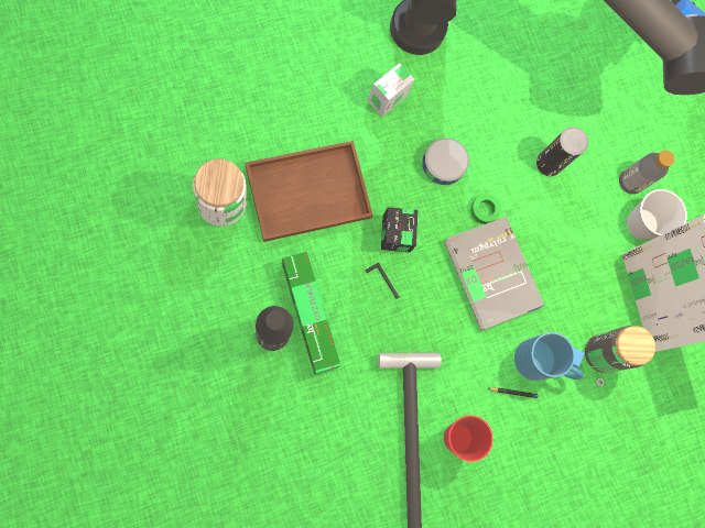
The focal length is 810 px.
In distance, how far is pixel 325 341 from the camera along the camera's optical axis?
1.420 metres

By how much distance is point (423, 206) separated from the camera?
1.535m

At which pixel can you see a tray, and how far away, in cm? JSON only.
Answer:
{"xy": [308, 190], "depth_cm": 151.1}

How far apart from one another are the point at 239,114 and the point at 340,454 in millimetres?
655

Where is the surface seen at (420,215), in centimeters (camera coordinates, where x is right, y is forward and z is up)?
(12.8, 153.1, 9.3)

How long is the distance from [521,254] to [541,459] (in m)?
0.375

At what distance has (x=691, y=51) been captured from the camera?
47.92 inches

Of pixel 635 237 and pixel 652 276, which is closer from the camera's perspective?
pixel 652 276

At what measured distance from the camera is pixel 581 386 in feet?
4.923

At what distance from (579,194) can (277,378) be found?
685mm

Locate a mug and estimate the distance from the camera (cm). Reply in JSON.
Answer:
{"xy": [546, 356], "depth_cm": 150.0}

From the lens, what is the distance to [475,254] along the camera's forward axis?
4.926 ft

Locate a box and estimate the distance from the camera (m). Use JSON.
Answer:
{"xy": [390, 89], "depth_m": 1.487}

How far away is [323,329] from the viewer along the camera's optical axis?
142.4 centimetres

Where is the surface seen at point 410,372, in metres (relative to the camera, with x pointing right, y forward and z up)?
(0.103, 1.442, -0.193)

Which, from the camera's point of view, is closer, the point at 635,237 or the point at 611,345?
the point at 611,345

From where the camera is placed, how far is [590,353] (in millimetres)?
1481

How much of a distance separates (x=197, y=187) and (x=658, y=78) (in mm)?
963

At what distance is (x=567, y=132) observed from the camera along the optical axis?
57.29 inches

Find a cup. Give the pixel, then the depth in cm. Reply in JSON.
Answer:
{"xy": [469, 438], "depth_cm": 145.2}
